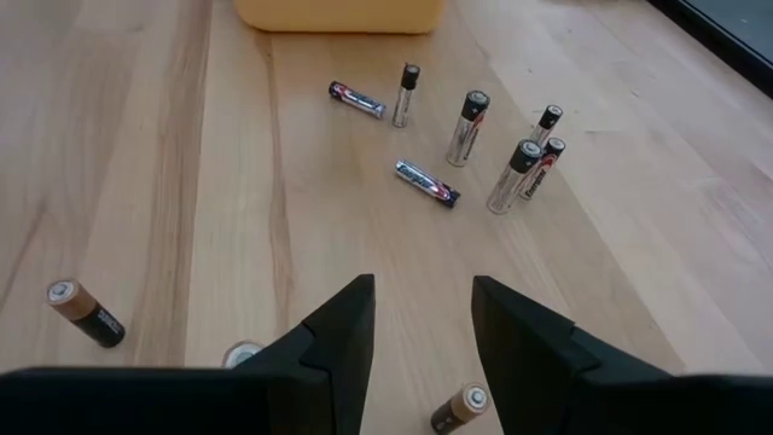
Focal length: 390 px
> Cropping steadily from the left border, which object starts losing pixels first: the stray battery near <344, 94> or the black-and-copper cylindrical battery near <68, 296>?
the black-and-copper cylindrical battery
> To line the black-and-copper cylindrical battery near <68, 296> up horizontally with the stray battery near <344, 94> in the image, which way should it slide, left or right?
right
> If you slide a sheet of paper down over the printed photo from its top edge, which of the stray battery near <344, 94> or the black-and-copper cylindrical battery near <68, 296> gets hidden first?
the stray battery
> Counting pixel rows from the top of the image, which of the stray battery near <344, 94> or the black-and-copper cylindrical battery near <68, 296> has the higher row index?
the black-and-copper cylindrical battery
